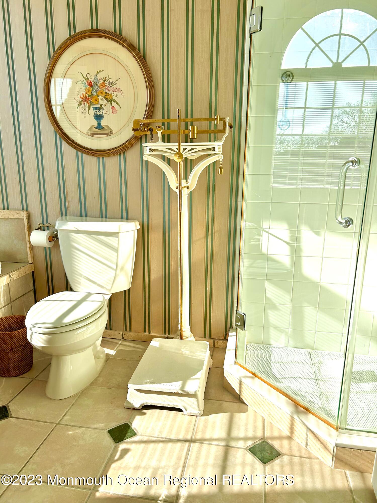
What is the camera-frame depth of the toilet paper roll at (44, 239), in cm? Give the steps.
Edge pixels: (29, 238), (56, 238)
Actual span across the view ≈ 16.6 cm
Span in the image = 56 - 29 = 27 px
Focal length ≈ 380 px
Depth = focal length * actual span / span in the image = 380 * 16.6 / 27 = 233.6 cm
